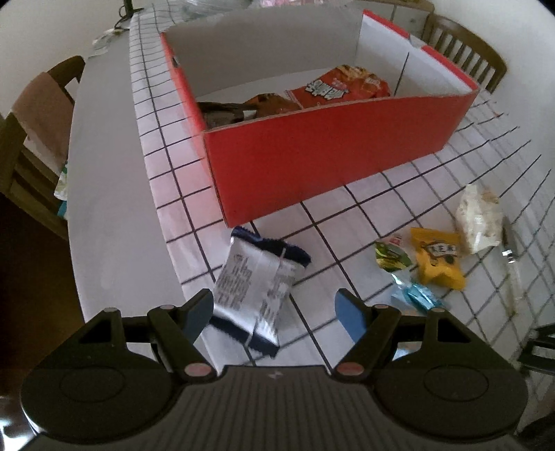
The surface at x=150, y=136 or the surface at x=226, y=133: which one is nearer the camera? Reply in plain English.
It's the surface at x=226, y=133.
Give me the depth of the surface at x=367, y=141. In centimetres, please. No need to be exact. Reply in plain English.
Approximately 18cm.
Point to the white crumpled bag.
x=480, y=219
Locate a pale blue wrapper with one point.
x=418, y=295
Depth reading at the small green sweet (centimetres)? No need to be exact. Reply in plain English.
Roughly 19cm from the viewpoint.
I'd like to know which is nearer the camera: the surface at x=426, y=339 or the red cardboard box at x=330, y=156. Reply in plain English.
Should be the surface at x=426, y=339.
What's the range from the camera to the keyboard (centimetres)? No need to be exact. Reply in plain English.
This photo doesn't show any keyboard.
